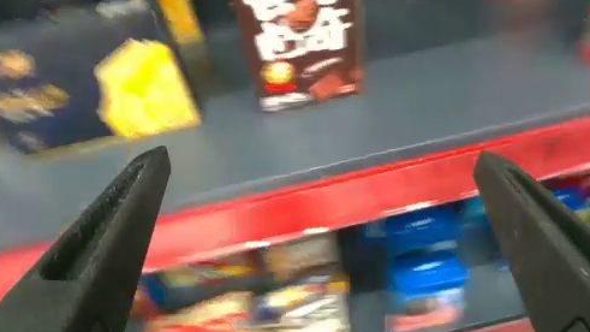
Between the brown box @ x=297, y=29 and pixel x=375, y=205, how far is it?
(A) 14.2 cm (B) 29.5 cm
(A)
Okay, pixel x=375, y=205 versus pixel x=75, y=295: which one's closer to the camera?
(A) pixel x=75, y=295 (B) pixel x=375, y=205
(A)
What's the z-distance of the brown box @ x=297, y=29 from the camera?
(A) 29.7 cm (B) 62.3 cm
(A)
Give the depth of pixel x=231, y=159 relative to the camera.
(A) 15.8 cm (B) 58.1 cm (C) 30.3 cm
(C)
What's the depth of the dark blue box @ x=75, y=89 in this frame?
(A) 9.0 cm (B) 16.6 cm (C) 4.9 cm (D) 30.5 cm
(D)
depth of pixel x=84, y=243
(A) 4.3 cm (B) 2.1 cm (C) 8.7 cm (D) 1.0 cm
(C)
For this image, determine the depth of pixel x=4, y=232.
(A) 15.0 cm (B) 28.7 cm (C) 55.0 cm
(B)
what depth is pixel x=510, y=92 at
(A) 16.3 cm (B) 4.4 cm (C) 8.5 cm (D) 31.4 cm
(D)
